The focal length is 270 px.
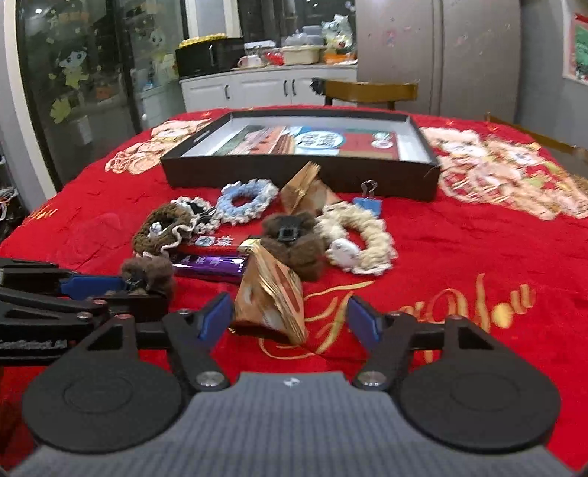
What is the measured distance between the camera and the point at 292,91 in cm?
168.8

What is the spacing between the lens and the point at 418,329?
0.265ft

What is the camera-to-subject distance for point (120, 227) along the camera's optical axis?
0.872 feet

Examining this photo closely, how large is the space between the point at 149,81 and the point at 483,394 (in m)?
2.361

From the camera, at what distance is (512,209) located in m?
0.239

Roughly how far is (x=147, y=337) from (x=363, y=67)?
1.493 m

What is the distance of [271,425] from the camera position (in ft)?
0.142

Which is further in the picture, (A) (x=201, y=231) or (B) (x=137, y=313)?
(A) (x=201, y=231)

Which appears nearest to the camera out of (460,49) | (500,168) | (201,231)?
(201,231)

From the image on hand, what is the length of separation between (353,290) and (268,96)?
1.885m

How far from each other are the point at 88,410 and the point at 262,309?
0.100 metres

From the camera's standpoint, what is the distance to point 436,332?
0.077 m

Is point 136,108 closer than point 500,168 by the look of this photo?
No

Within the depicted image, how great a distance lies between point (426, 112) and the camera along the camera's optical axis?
1.237 m

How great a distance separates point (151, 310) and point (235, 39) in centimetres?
224.0

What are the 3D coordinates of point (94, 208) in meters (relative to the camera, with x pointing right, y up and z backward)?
(-0.277, 0.040, -0.311)

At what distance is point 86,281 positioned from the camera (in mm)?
151

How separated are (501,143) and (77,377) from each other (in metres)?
0.611

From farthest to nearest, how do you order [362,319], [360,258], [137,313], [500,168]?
1. [500,168]
2. [360,258]
3. [137,313]
4. [362,319]

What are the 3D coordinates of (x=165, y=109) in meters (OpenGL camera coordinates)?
(-1.039, 1.039, -1.893)

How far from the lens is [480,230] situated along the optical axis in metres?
0.218

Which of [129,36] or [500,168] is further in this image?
[129,36]

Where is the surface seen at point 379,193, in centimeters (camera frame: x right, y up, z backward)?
(8.7, 4.5, -27.2)
